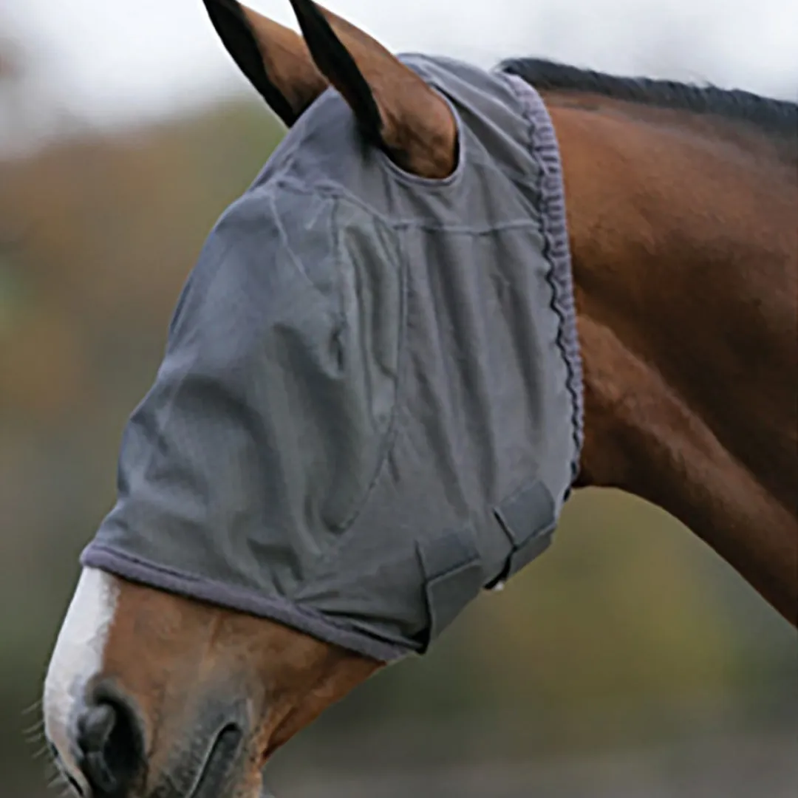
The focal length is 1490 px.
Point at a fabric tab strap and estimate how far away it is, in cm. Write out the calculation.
Position in the image: (448, 578)
Edges: (425, 649), (459, 531)
Size in the image = sqrt((459 - 425)^2 + (649 - 531)^2) = 123 px
Real size: about 9.6 cm
Depth = focal length * real size / size in the image = 1490 * 9.6 / 123 = 116.3 cm
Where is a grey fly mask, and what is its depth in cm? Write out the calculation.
Position in the image: (365, 381)
Edges: (245, 611), (518, 80)
Size in the image = sqrt((518 - 245)^2 + (611 - 80)^2) = 597 px
Real size: about 45.8 cm
Depth = focal length * real size / size in the image = 1490 * 45.8 / 597 = 114.3 cm
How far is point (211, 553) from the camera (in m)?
1.10
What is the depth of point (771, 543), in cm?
131.7
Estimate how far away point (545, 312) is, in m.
1.20
